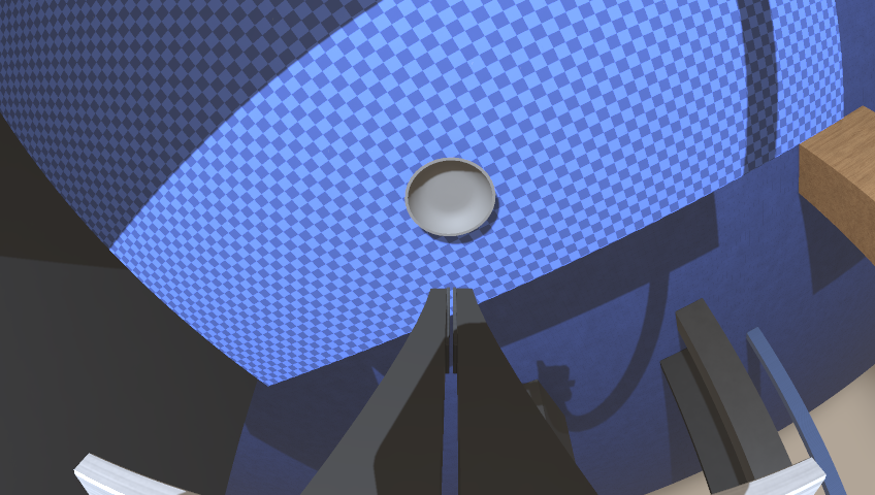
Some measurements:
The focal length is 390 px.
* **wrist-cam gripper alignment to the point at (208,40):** 8.8 inches left, 6.1 inches up
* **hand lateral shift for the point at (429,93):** 0.8 inches left
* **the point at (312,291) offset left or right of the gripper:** 6.7 inches left
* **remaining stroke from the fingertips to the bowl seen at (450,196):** 10.5 inches
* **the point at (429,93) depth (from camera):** 13.1 inches
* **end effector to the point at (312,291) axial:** 12.1 inches
